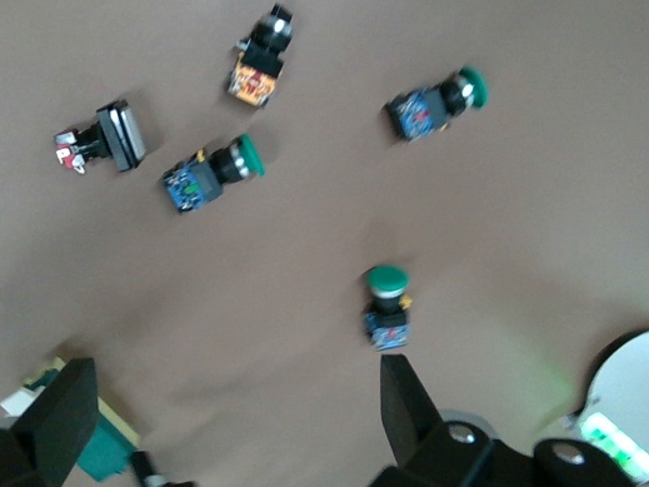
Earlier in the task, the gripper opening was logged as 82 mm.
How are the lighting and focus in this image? The lighting is soft and fairly even with faint shadows, and the picture is slightly soft but clear enough to make out the parts.
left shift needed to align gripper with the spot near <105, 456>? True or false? true
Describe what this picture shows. Five small switch-like parts, three of them with green caps, lie scattered on a plain greyish-brown surface, with dark gripper parts along the bottom edge and a teal and yellow item at the lower left.
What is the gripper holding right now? Nothing that can be seen
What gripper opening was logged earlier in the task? 82 mm
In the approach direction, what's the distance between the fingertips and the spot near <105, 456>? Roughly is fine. 0.25 meters
